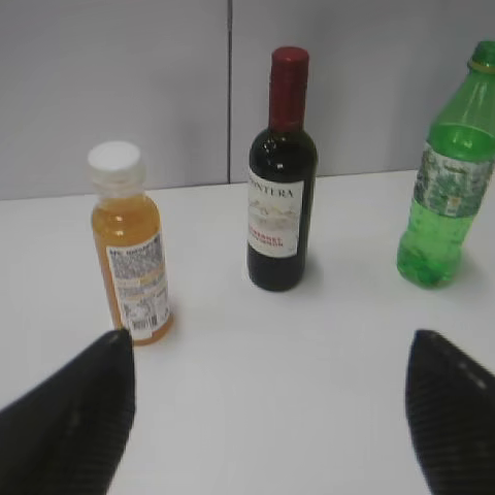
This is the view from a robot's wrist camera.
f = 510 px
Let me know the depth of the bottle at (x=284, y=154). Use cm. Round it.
~41 cm
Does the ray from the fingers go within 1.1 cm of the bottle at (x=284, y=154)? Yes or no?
no
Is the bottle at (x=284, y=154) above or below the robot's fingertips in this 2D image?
above
